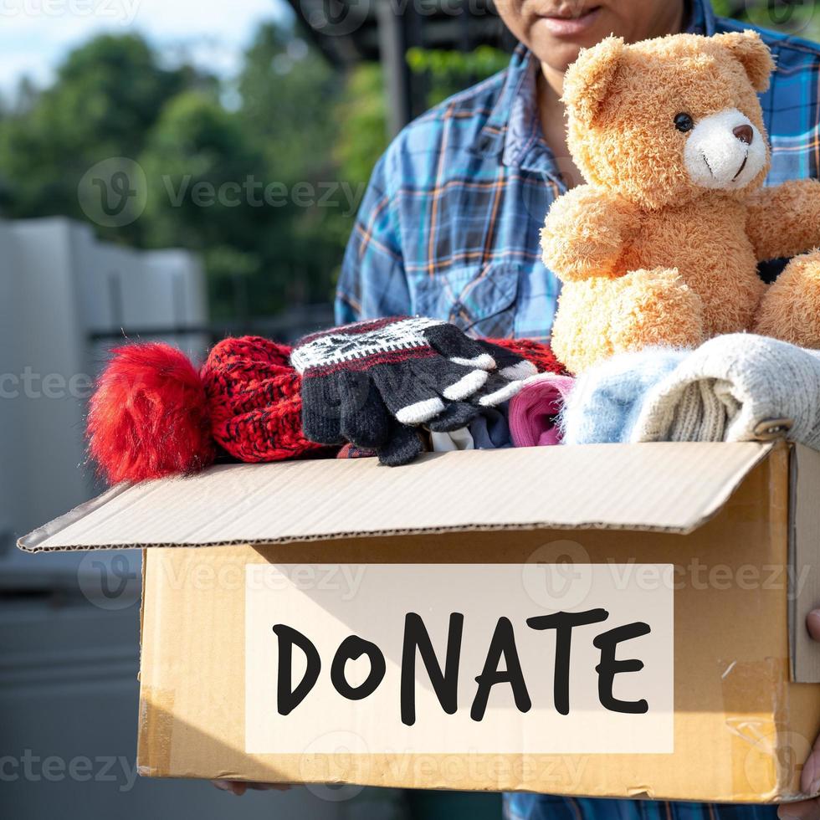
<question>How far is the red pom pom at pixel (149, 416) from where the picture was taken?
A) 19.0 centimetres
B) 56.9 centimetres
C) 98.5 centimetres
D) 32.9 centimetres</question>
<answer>C</answer>
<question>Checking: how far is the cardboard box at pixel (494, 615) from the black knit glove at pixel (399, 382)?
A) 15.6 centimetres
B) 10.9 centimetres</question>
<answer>A</answer>
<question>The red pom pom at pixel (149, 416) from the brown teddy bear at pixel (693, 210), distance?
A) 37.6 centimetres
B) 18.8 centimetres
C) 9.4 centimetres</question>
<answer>A</answer>
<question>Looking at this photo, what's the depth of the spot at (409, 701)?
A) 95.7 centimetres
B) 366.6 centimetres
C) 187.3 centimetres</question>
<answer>A</answer>
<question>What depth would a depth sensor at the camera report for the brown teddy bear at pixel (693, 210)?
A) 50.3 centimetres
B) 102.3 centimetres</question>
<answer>B</answer>
